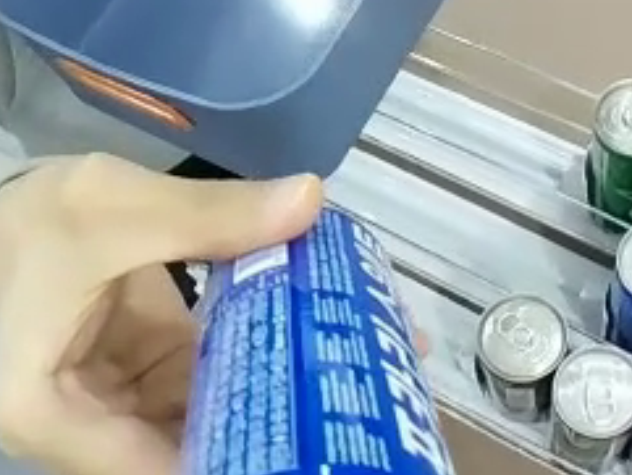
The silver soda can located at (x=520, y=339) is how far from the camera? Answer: 51.5 cm
